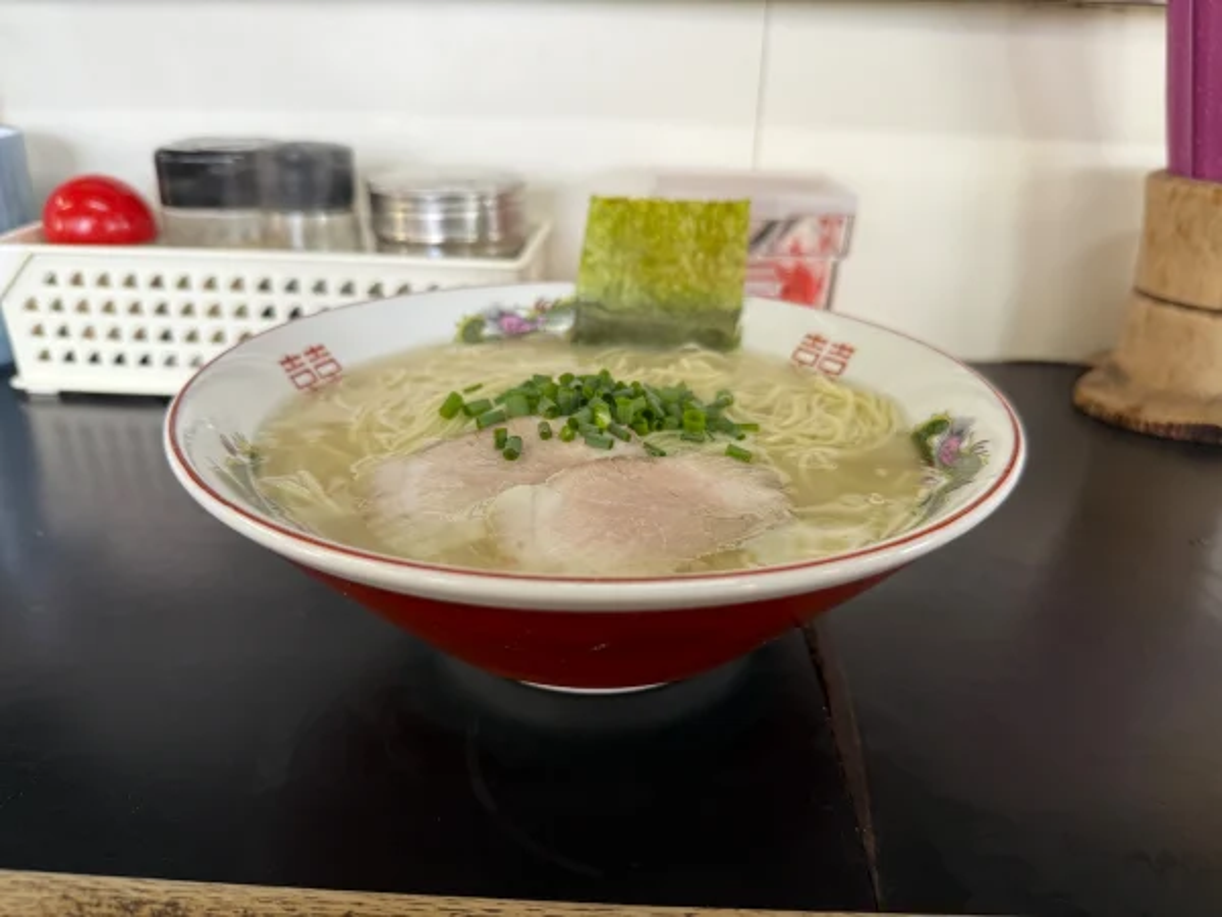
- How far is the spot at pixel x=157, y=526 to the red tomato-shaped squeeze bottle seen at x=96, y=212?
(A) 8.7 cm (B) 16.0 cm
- (B) 16.0 cm
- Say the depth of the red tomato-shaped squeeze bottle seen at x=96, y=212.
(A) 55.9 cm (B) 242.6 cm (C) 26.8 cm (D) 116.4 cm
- (A) 55.9 cm
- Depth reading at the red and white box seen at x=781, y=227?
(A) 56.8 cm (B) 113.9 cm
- (A) 56.8 cm
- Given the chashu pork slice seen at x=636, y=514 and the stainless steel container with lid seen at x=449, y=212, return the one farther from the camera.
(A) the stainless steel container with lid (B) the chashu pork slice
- (A) the stainless steel container with lid
